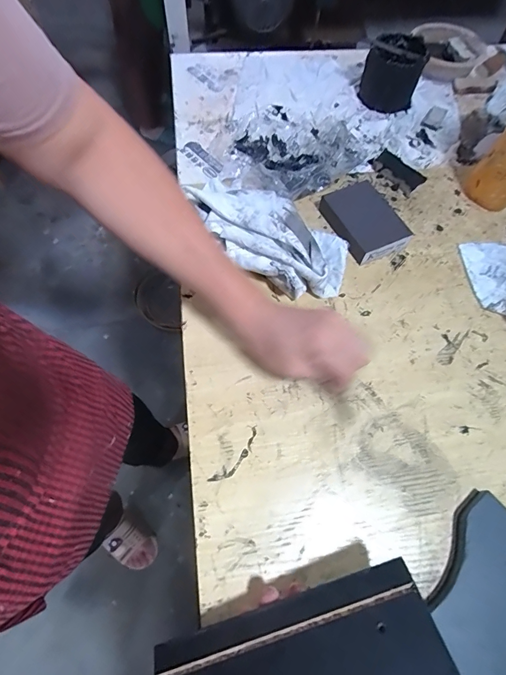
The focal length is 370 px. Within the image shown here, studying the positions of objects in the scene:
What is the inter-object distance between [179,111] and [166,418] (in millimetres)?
873

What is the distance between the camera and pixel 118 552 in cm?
98.7

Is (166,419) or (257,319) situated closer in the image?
(257,319)

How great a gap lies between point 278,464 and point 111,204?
27.1cm

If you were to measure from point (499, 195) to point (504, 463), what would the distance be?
0.326m

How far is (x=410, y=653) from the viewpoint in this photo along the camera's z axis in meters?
0.233

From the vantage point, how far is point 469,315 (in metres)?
0.420

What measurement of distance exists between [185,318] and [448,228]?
0.350 metres

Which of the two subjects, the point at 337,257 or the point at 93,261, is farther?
the point at 93,261

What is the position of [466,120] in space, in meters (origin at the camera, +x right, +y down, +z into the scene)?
(0.357, -0.363, 0.621)

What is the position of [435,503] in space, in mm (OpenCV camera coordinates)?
(166, 151, 337)

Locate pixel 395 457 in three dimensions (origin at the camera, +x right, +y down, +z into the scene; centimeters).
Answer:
(13.6, 11.4, 35.4)

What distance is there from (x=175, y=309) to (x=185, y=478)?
0.611 m

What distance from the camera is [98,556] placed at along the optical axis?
3.427 ft

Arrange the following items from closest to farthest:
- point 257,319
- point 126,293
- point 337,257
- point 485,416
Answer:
point 257,319 → point 485,416 → point 337,257 → point 126,293

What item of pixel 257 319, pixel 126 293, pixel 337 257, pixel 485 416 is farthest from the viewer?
pixel 126 293

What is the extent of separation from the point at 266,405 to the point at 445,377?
19.3 centimetres

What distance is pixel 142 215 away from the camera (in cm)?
31.4

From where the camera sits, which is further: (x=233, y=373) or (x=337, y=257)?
(x=337, y=257)

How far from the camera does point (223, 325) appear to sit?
1.312 feet

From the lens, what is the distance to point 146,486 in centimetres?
111.3

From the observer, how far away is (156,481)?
112.8 centimetres

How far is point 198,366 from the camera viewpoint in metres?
0.381
